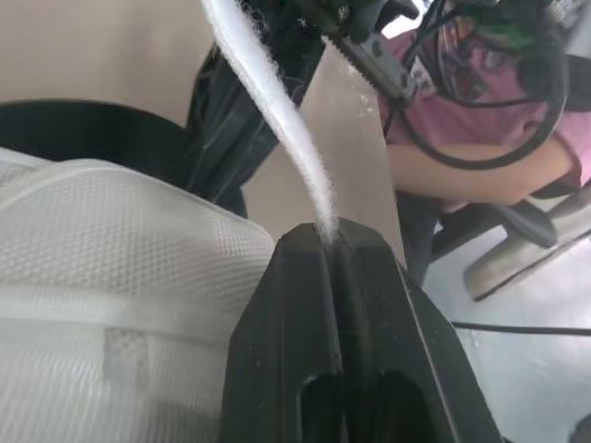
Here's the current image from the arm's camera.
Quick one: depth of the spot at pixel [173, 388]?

About 73 mm.

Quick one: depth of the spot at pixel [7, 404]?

About 62 mm.

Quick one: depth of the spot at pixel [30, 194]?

About 87 mm.

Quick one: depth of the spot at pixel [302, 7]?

About 142 mm.

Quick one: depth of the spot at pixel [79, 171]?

About 97 mm.

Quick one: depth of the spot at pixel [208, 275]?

About 91 mm.

